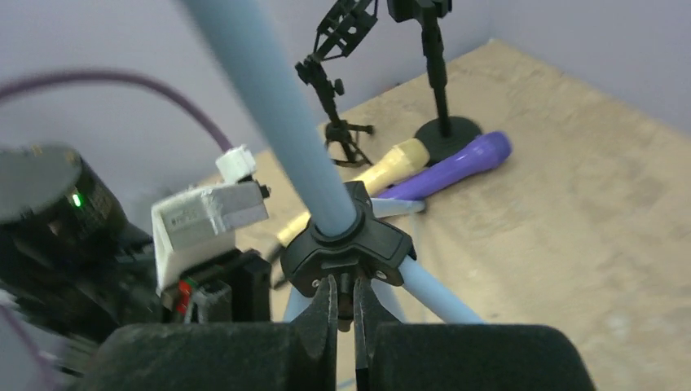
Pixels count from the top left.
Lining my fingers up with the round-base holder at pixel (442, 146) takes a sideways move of 143 mm to the right.
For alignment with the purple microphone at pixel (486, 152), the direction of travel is right.
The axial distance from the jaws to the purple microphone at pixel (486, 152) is 301 mm.
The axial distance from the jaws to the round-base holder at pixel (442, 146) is 361 mm.
